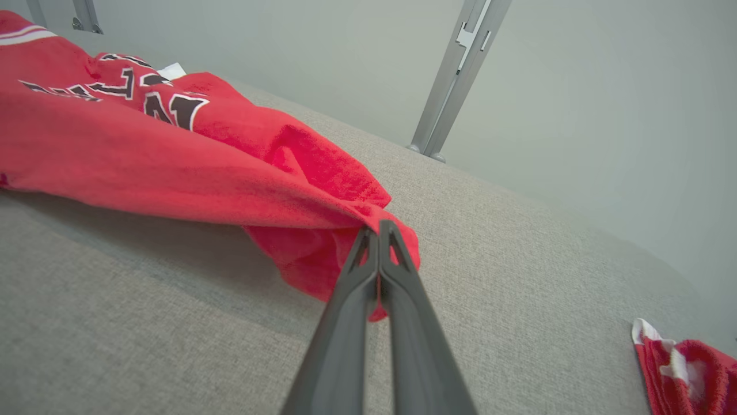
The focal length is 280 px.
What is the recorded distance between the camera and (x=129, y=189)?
142 millimetres

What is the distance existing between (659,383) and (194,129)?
0.359 meters

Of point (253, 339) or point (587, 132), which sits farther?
point (587, 132)

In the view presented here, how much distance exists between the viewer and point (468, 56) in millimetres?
552

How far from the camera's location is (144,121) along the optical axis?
0.146 m

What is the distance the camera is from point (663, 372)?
18.7 cm

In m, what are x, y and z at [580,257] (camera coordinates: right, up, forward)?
(0.222, -0.052, 0.290)

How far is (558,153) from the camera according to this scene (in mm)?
594

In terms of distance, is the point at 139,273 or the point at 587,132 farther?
the point at 587,132

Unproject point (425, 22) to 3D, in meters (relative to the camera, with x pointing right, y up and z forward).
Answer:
(0.112, 0.356, 0.537)

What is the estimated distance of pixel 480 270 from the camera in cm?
23.1

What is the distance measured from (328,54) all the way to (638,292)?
2.162 ft

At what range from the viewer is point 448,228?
0.260 metres

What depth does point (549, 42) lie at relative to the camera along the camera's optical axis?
0.498m

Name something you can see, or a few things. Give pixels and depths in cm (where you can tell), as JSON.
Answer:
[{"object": "cloth", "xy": [690, 368]}, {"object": "garment", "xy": [173, 161], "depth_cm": 13.5}]

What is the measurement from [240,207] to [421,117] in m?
0.578

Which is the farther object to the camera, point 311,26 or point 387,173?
point 311,26

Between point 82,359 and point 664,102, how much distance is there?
2.649 ft
